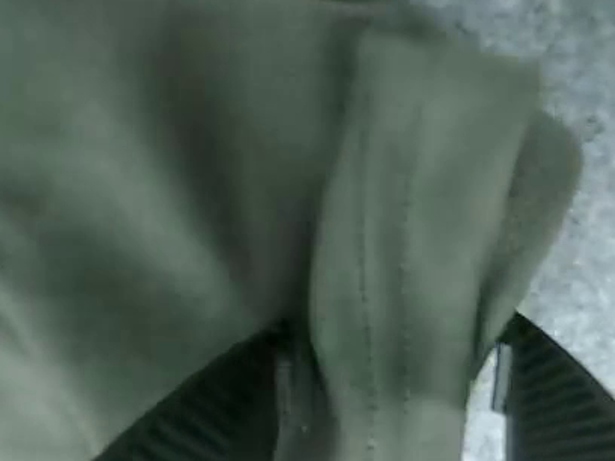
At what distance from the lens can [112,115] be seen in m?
0.113

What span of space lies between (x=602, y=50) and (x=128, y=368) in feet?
0.336

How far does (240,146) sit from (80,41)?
3.0 centimetres

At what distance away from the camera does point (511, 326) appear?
4.64 inches

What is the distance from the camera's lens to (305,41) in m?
0.110

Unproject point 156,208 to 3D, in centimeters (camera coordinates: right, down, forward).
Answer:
(-2.6, -0.4, 11.9)

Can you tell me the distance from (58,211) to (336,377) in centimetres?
5.6

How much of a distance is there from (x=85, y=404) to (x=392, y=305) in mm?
60

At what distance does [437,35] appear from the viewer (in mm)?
109

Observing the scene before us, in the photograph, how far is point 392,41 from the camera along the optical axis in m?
0.109

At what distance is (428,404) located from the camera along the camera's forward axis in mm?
121

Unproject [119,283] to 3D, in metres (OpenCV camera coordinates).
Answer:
(-0.034, 0.010, 0.125)

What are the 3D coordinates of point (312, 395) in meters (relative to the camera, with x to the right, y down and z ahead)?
(0.001, 0.030, 0.127)

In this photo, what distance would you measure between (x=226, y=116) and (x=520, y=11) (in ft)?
0.174

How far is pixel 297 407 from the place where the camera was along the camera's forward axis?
0.127 meters

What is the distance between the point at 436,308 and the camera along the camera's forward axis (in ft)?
0.385

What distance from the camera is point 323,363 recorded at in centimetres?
12.1

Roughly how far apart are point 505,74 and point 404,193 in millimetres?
26
